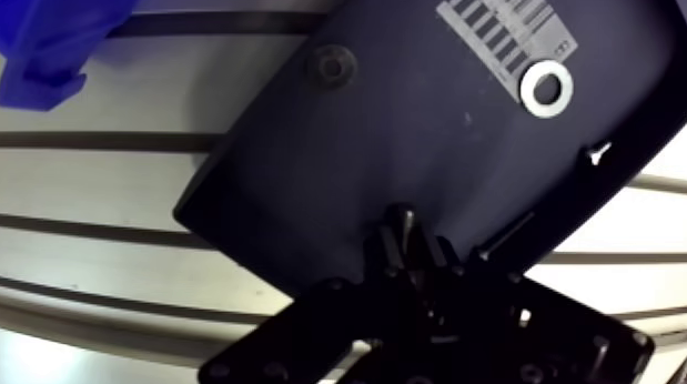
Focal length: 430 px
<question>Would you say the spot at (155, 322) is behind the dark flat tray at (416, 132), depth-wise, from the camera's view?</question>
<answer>yes</answer>
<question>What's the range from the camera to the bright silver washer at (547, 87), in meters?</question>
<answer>The depth is 0.152 meters.</answer>
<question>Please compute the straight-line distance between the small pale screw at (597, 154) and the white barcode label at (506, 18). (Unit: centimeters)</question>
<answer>roughly 7.3 centimeters</answer>
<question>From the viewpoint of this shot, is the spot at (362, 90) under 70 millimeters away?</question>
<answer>no</answer>
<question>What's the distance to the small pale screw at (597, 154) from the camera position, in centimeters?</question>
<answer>16.2 centimeters, roughly.</answer>
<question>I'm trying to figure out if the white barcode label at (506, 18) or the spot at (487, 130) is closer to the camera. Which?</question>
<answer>Should be the white barcode label at (506, 18).</answer>
